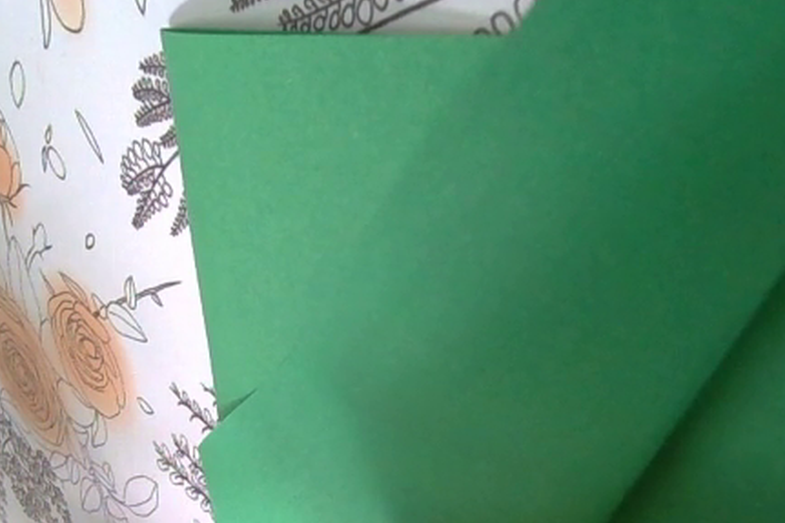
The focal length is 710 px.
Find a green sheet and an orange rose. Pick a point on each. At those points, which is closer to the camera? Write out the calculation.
Green sheet: at (587, 223), depth ≈ 5.6 cm
Orange rose: at (20, 363), depth ≈ 16.6 cm
Depths: 5.6 < 16.6
Closer to the camera: green sheet
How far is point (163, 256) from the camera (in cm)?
10.3
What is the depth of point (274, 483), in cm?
10.0
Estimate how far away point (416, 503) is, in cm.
8.2
